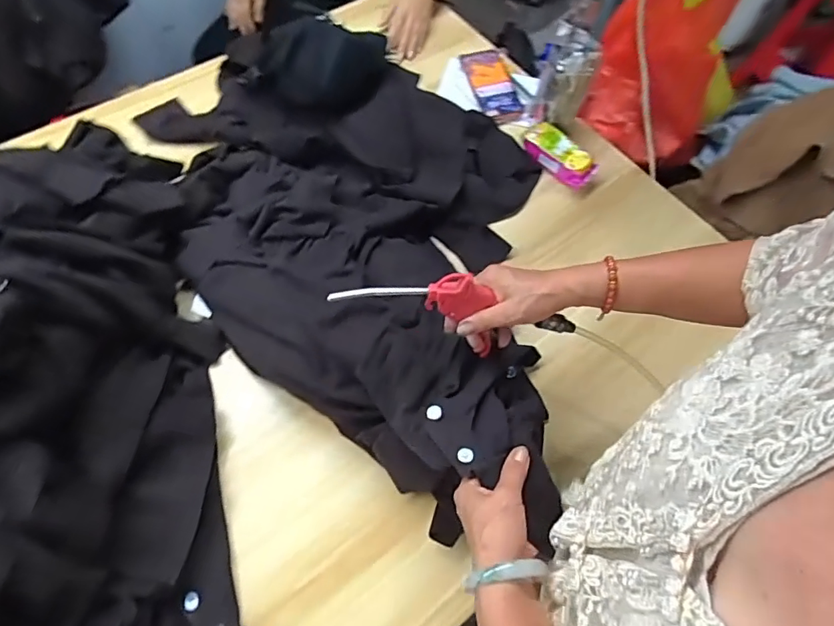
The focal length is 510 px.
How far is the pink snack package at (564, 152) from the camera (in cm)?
85.7
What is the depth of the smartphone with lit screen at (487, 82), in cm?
94.7
